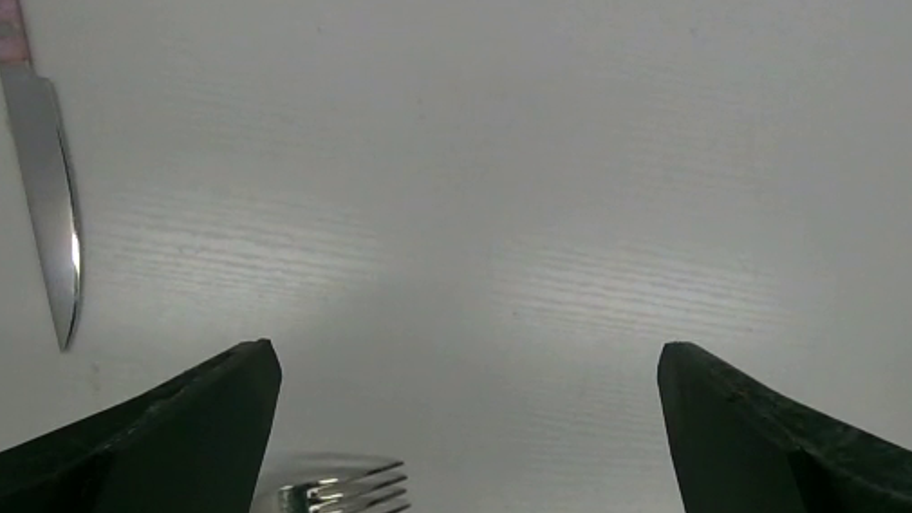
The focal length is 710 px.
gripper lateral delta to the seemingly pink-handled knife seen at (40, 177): 18 cm to the left
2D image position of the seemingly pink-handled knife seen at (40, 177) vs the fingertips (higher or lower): higher
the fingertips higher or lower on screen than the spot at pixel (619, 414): higher
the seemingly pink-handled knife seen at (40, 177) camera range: 29 cm
